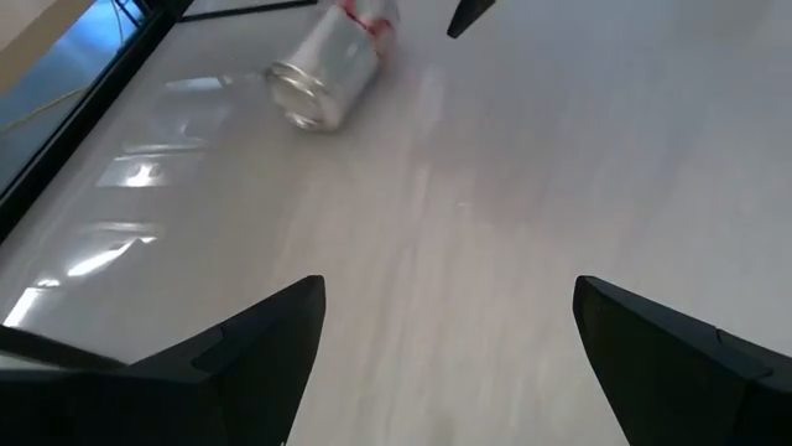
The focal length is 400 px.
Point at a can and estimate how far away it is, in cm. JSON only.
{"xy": [319, 78], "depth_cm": 27.5}
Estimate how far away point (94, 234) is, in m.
0.326
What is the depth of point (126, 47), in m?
0.462
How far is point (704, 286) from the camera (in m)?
0.200
